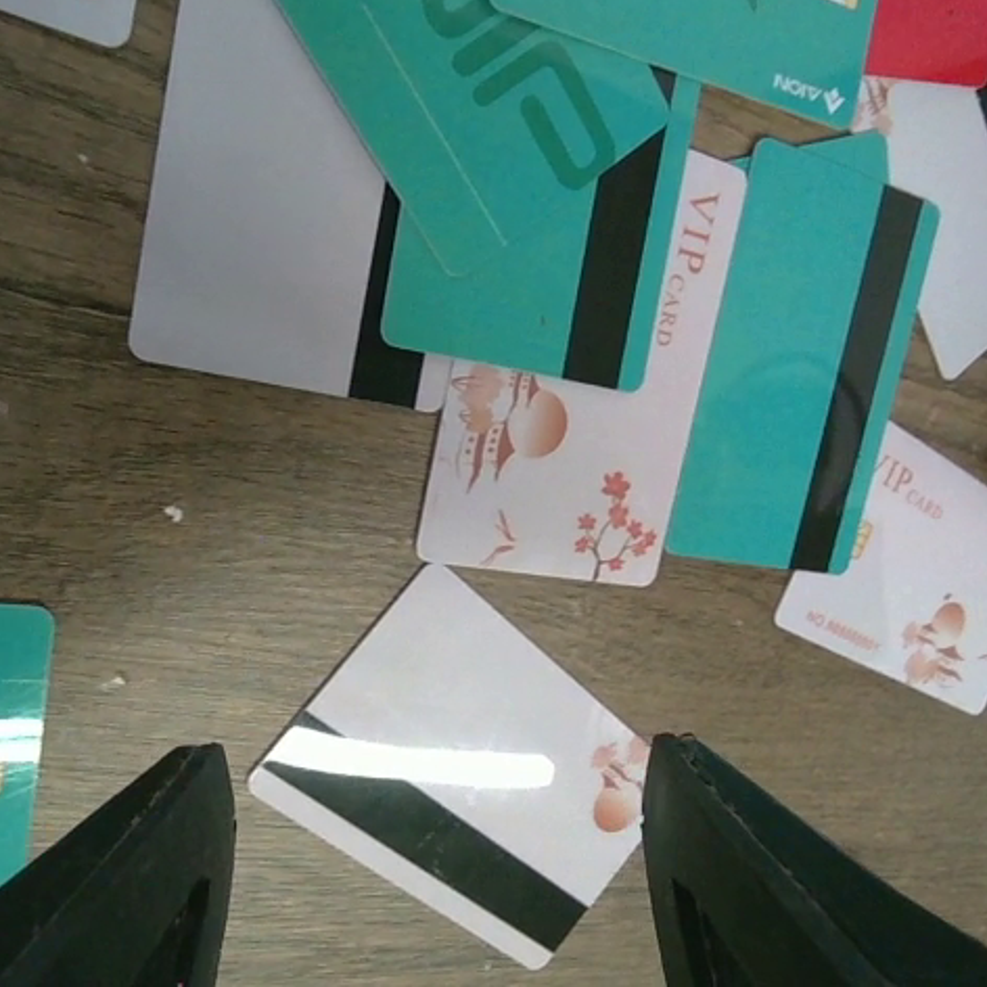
The teal credit card near (490, 118) lies roughly 10.8 cm from the fingertips.
